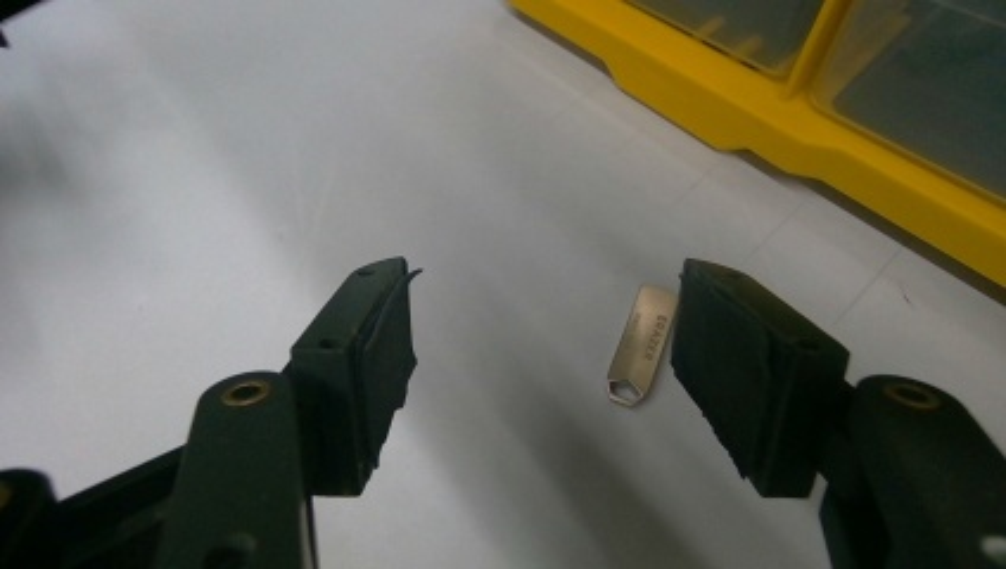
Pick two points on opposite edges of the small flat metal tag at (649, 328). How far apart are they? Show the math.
Physical size ~ 3.9 cm
Endpoints: (620, 405), (665, 287)
Apparent size = sqrt((665 - 620)**2 + (405 - 287)**2) = 126 px
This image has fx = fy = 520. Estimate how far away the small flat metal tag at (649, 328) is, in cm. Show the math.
Distance from the camera = focal length * physical size / apparent size = 520 * 3.9 / 126 = 16.1 cm
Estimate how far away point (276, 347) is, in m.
0.168
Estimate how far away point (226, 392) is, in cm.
6.9
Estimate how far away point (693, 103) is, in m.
0.177
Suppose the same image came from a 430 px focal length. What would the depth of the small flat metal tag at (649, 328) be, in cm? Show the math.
Distance from the camera = focal length * physical size / apparent size = 430 * 3.9 / 126 = 13.3 cm
